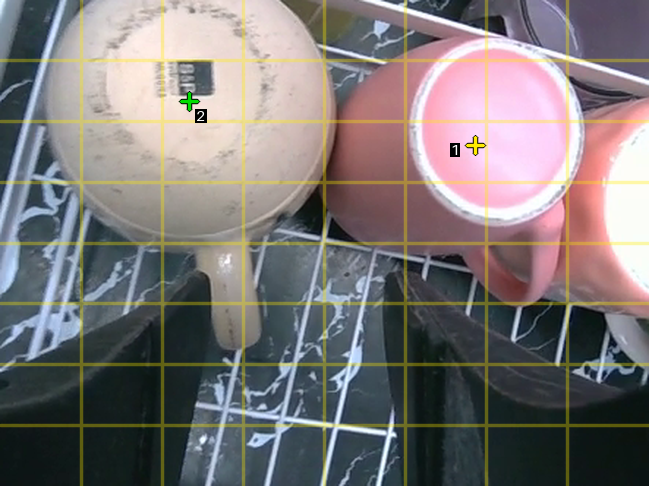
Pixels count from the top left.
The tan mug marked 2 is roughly 0.090 m across.
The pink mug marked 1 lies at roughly 0.177 m from the camera.
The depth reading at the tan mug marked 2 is 0.171 m.
